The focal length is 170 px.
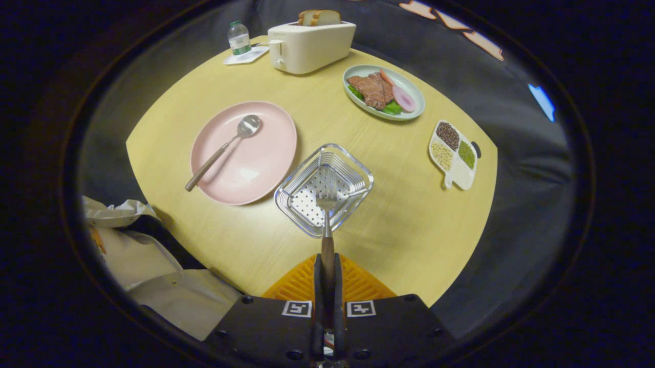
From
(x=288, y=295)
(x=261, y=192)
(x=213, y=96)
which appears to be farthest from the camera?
(x=213, y=96)

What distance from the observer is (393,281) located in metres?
0.276

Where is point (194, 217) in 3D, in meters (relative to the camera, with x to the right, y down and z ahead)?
(-0.287, 0.066, 0.262)

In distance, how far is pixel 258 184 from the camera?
0.270 meters

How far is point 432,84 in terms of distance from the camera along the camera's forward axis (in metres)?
0.410

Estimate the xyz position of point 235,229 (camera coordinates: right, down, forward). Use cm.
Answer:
(-17.7, 8.1, 26.8)

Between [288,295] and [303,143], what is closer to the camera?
[288,295]

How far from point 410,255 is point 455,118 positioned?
447 millimetres

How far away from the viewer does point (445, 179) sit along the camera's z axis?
29.1cm

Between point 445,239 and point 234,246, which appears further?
point 445,239

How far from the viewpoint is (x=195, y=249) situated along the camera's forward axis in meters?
0.253

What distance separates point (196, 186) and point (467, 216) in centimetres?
61.6

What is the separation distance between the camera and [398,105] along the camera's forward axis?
11.79 inches

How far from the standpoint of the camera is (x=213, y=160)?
0.238 m

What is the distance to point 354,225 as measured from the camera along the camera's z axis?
285 millimetres

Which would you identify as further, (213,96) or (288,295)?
(213,96)

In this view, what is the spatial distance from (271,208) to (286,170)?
8.2 centimetres

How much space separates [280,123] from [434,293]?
0.558 m

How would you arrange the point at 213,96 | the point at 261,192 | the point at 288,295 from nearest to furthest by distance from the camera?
1. the point at 288,295
2. the point at 261,192
3. the point at 213,96

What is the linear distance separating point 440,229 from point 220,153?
1.544 feet

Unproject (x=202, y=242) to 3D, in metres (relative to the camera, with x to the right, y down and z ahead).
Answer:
(-0.269, 0.122, 0.257)

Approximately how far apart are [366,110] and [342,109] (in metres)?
0.052

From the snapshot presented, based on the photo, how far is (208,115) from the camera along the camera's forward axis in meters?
0.284
